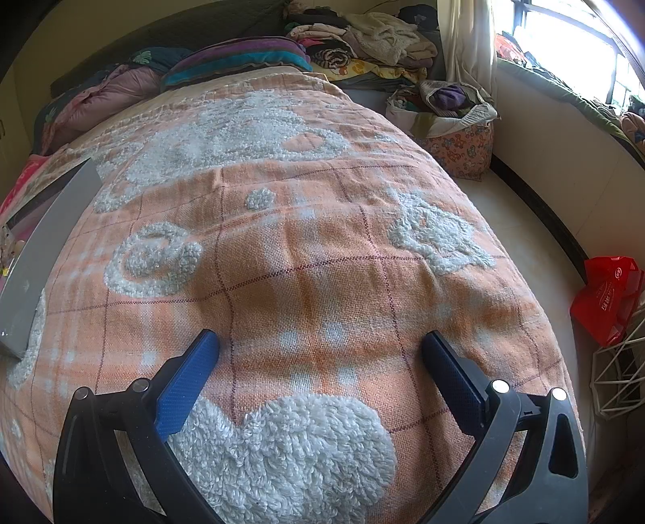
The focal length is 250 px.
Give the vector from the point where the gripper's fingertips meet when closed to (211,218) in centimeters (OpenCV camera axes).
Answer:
(-6.4, -6.2, 0.1)

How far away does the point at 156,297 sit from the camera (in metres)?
0.098

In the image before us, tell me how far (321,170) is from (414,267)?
0.093 m

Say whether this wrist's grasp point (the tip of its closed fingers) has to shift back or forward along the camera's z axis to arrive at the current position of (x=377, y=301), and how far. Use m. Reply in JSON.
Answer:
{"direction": "back", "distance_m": 0.034}

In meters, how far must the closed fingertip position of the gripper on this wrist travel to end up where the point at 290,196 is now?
0.078

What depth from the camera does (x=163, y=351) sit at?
0.271ft

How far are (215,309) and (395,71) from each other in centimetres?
154.5

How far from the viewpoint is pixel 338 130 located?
0.680ft

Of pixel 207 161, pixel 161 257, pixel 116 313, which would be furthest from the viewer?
pixel 207 161

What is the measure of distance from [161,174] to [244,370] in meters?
0.193

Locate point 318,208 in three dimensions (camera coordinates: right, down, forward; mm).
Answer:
(-2, -29, 128)

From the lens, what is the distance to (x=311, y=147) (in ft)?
0.593

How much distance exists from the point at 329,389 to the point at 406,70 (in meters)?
1.601

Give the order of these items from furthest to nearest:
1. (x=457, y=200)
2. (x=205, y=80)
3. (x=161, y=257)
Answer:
(x=205, y=80) > (x=457, y=200) > (x=161, y=257)

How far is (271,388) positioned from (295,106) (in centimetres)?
32.6

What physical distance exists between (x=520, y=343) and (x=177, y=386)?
13.8 centimetres

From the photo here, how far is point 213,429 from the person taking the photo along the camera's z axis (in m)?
0.066

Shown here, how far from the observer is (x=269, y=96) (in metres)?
0.336

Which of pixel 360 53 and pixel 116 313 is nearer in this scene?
pixel 116 313

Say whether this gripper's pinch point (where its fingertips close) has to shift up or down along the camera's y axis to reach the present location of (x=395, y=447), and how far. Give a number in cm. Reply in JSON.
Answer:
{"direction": "down", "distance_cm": 2.5}

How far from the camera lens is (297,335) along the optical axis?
8.8cm

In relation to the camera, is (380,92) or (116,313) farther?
(380,92)

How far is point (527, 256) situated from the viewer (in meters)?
0.739

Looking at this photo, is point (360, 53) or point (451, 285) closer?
point (451, 285)

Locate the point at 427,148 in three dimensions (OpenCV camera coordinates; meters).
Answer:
(0.490, -0.536, 0.981)

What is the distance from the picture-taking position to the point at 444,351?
75 millimetres

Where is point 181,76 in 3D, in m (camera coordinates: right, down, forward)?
(-0.574, -0.767, 0.664)
